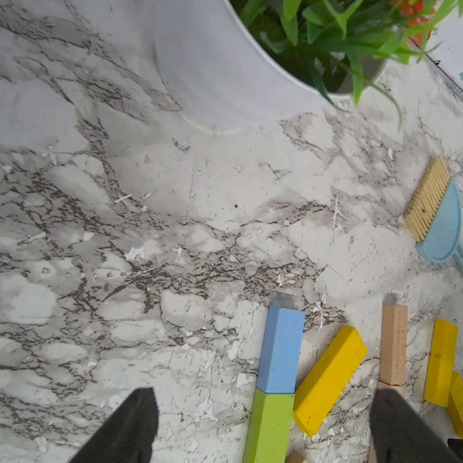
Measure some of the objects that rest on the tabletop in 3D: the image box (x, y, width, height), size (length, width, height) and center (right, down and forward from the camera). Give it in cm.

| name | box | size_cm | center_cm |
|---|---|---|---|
| blue block | [256, 305, 49, 89] | [5.9, 2.9, 1.6] | [3.9, 8.8, 26.7] |
| yellow block | [293, 326, 74, 110] | [9.1, 3.2, 1.6] | [8.5, 12.1, 29.1] |

